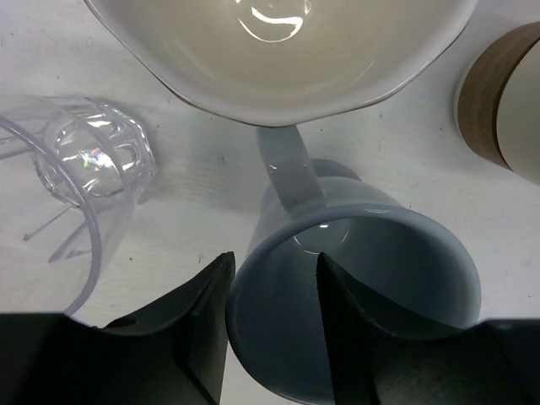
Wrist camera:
When the point at (285, 132) and the point at (153, 257) are compared by camera distance, the farther is the point at (153, 257).
Going straight from the point at (160, 42) to the point at (322, 16) covers 11.9 centimeters.
Of the point at (160, 42) and the point at (337, 52), the one sitting further away is the point at (337, 52).
